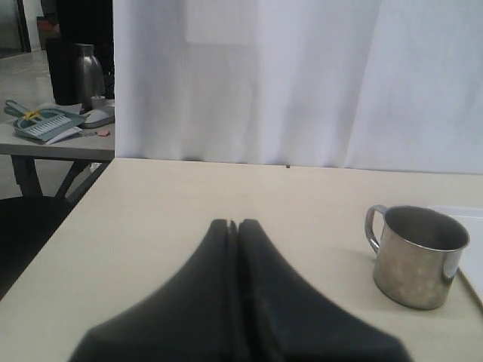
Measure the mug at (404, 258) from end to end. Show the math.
Real size ≈ 10.4 cm
Edges: (389, 297), (425, 208)
Size in the image = √((425 - 389)² + (297 - 208)²) = 96 px
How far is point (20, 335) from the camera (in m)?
0.35
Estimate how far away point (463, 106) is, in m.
0.64
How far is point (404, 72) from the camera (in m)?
0.62
